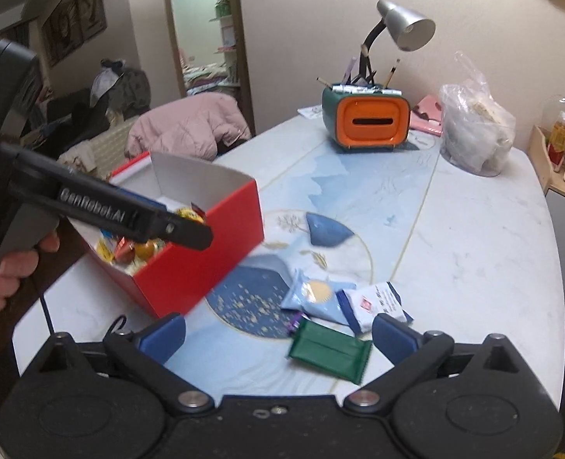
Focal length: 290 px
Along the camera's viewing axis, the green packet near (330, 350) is 0.284 m out.
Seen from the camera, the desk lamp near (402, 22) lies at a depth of 0.563 m.
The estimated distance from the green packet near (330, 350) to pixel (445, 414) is 0.257 m.
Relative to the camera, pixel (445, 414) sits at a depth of 0.044 m.
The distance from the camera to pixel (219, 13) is 2.437 m.
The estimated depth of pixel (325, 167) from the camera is 0.614 m.
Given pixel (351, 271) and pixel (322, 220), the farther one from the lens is pixel (322, 220).
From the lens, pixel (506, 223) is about 0.438 m away.
